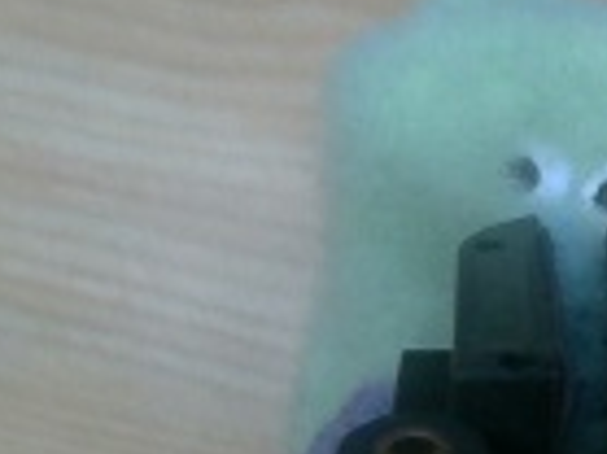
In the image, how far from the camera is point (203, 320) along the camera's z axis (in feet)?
0.511

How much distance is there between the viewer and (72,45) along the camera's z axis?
0.650 feet

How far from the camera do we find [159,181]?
0.174 meters

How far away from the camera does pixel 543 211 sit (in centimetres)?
9.0

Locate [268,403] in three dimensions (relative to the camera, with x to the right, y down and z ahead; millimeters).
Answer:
(-5, 27, 145)

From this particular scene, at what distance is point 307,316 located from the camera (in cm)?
15.2

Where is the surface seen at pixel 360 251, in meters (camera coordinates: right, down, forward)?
(0.006, 0.003, 0.099)

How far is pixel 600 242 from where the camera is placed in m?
0.087

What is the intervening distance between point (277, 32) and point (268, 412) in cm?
8.0

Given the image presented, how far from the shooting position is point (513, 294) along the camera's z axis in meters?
0.078

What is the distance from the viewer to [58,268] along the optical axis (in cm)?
16.8

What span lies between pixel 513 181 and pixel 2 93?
0.129 meters

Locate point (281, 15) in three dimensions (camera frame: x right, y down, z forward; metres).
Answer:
(-0.003, -0.042, 0.192)

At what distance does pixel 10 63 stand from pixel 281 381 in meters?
0.092

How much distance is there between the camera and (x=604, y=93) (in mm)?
91
